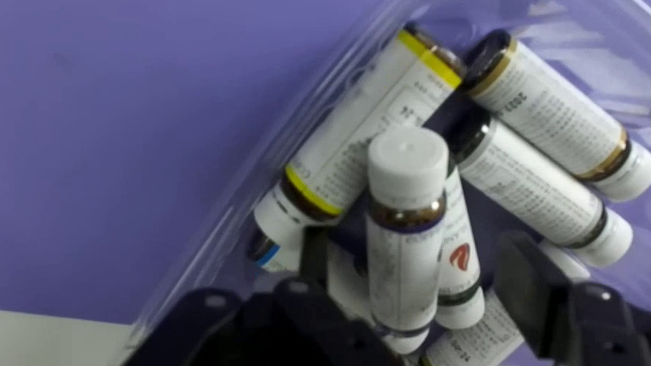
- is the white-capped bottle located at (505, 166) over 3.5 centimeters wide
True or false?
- false
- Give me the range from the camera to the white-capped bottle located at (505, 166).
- Close to 0.182 meters.
